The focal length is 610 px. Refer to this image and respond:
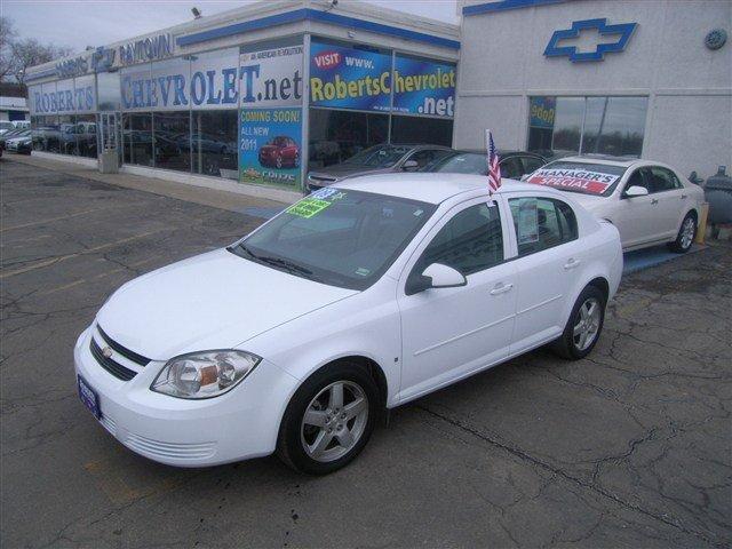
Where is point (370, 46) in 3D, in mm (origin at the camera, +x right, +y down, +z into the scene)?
(100, -5673, 15047)

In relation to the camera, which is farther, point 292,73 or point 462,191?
point 292,73

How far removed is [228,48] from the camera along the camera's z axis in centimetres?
1645

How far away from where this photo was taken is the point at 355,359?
3367 millimetres

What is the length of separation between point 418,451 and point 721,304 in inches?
206

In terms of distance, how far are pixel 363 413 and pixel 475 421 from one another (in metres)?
0.95

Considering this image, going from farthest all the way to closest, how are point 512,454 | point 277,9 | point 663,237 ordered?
point 277,9, point 663,237, point 512,454

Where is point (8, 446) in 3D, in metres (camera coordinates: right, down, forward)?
(-2.15, 1.04, 3.65)

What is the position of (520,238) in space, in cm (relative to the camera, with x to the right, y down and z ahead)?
(114, -27, 446)

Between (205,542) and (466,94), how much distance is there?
1631cm

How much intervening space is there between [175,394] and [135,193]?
14.7 metres

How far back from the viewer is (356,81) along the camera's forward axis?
49.0 feet

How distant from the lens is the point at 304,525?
2980mm

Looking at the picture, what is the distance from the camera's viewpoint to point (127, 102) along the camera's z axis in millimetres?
22141

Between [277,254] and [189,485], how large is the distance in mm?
1582

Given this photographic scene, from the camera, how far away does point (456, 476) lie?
11.2ft

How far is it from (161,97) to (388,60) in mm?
8423

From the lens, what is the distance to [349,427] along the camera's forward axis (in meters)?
3.50

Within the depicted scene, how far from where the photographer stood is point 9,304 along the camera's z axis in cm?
650

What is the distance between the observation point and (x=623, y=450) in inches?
148

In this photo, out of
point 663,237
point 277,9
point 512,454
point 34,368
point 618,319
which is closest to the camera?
point 512,454

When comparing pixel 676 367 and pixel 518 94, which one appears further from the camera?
pixel 518 94

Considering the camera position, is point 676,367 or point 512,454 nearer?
point 512,454
